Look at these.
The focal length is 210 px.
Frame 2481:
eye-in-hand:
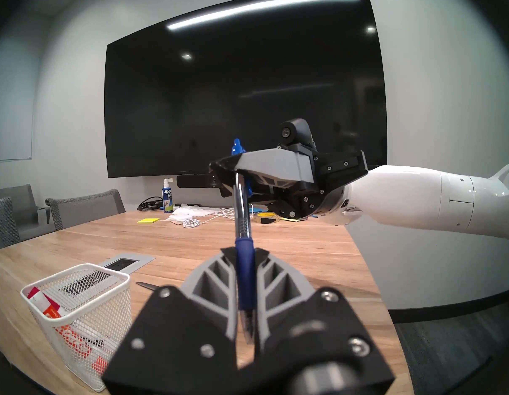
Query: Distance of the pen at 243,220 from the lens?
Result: 12.3 centimetres
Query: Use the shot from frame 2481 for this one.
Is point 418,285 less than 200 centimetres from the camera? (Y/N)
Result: Y
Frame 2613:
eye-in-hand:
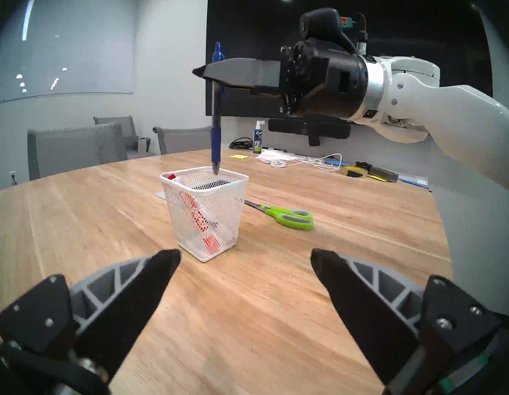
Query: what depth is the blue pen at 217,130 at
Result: 22.1 centimetres
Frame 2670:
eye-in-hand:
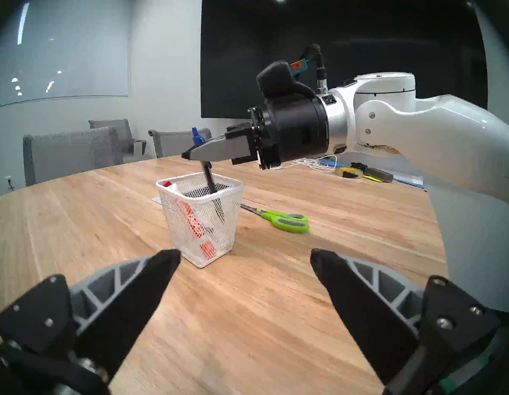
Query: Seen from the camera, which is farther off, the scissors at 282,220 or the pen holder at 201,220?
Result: the scissors
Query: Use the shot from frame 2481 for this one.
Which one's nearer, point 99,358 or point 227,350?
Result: point 227,350
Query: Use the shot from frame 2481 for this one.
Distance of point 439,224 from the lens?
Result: 24.6 centimetres
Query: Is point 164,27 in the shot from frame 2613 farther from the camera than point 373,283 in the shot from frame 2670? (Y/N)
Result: Y
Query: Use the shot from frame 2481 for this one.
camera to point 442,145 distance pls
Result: 91.6 centimetres
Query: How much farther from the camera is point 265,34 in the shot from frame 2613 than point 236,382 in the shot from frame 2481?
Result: 102.9 centimetres
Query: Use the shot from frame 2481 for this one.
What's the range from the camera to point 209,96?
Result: 105.6 centimetres
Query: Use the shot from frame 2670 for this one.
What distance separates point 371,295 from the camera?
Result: 6.7 centimetres
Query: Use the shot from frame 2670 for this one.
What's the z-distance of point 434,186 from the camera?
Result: 91.5 centimetres
